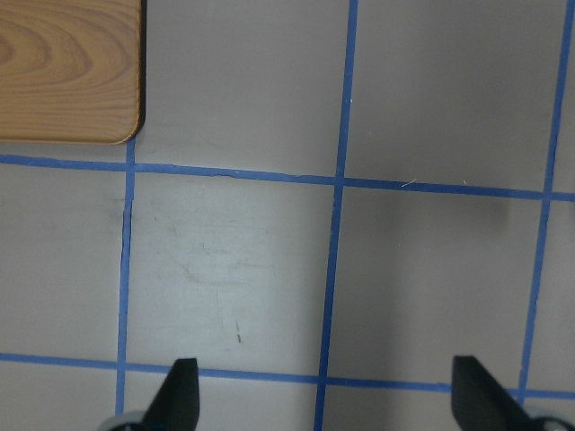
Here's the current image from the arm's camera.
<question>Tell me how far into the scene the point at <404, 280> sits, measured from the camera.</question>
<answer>Depth: 489 mm.</answer>
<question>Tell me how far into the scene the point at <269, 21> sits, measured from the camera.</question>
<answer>Depth: 466 mm.</answer>
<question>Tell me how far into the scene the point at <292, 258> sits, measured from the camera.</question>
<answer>Depth: 487 mm.</answer>
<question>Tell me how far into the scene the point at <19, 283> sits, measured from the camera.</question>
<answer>Depth: 490 mm.</answer>
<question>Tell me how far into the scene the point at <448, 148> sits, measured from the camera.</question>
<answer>Depth: 476 mm.</answer>
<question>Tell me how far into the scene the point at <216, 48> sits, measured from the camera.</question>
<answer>Depth: 468 mm.</answer>
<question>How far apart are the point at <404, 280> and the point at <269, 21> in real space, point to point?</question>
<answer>About 335 mm apart.</answer>
